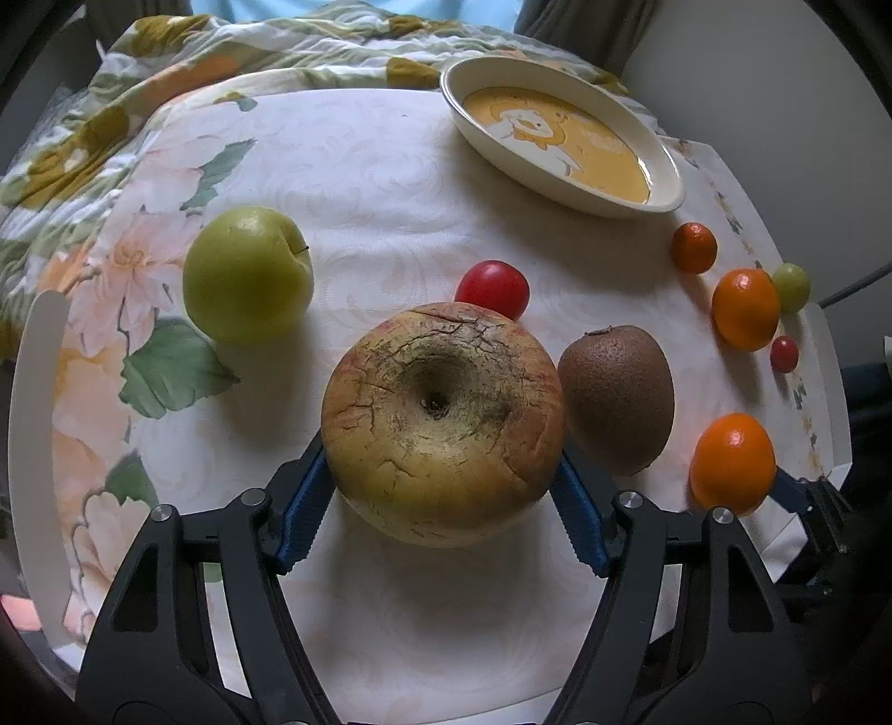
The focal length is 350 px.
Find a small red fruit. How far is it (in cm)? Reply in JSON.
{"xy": [494, 285], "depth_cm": 13.8}
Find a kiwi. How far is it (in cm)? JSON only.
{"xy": [614, 373], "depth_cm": 11.6}
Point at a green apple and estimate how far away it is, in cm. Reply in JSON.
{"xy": [249, 270], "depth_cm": 9.8}
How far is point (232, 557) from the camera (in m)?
0.050
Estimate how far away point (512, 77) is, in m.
0.239
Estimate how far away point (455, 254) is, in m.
0.168
